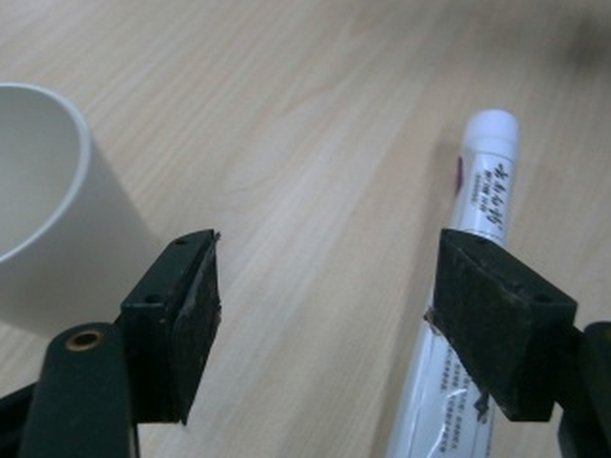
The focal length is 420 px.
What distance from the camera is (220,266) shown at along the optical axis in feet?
0.705

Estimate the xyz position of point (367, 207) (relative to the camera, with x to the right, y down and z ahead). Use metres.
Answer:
(0.034, -0.012, 0.230)

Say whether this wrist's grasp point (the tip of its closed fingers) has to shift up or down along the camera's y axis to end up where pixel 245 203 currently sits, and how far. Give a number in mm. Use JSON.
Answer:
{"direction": "up", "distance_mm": 22}

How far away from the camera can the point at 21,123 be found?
0.153 metres

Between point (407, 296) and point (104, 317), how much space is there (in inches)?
5.49

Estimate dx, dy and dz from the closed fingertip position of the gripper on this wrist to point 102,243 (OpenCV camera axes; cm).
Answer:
(-7.7, -0.2, 2.8)

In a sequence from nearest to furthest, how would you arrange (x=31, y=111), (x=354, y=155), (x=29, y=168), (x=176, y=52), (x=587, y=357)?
(x=587, y=357)
(x=31, y=111)
(x=29, y=168)
(x=354, y=155)
(x=176, y=52)

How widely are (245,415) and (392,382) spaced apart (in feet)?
0.220

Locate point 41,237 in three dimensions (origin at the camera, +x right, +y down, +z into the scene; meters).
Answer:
(-0.075, 0.002, 0.115)

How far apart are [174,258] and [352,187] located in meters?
0.163

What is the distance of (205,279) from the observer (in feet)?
0.288

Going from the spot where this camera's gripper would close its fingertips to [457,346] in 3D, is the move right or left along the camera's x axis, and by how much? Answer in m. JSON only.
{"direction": "right", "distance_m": 0.027}

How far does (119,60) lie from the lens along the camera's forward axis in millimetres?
289

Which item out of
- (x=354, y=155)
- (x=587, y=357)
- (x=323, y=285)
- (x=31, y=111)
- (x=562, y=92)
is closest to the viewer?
(x=587, y=357)

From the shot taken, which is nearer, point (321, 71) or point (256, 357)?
point (256, 357)

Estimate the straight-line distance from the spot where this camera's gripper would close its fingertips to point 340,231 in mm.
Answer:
110

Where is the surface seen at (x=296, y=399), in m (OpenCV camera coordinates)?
(-0.004, 0.076, 0.184)

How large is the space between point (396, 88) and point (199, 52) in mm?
140

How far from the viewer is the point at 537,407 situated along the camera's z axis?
73 mm

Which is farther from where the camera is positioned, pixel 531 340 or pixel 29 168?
pixel 29 168

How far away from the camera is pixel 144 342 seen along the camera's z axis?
0.224 feet

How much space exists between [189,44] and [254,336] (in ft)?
0.709

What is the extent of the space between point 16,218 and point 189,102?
128 millimetres

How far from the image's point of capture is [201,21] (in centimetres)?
30.6

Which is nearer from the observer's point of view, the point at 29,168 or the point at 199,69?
the point at 29,168

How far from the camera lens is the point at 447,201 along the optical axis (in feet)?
0.758

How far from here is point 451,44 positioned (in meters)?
0.289
